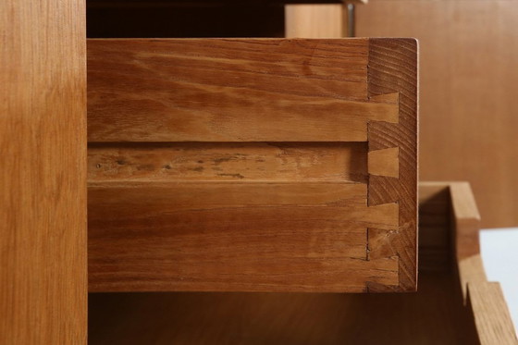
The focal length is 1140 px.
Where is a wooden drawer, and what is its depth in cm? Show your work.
Pixel: (252, 164)
Edges: (88, 164), (415, 166)
Span in pixels = √((415 − 88)² + (166 − 164)²) = 327 px
Actual span ≈ 13.5 cm
Depth = focal length × actual span ÷ span in pixels = 1140 × 13.5 ÷ 327 = 47.1 cm
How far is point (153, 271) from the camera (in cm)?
47.8
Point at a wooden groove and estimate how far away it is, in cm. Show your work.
Pixel: (229, 162)
Edges: (88, 162), (365, 162)
Span in pixels = 365 − 88 = 277 px
Actual span ≈ 11.5 cm
Depth = focal length × actual span ÷ span in pixels = 1140 × 11.5 ÷ 277 = 47.3 cm
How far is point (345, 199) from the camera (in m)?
0.469
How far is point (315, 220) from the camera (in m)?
0.471
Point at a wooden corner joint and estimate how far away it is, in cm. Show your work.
Pixel: (384, 200)
Edges: (384, 94), (384, 290)
Span in pixels = 290 − 94 = 196 px
Actual span ≈ 8.0 cm
Depth = focal length × actual span ÷ span in pixels = 1140 × 8.0 ÷ 196 = 46.5 cm
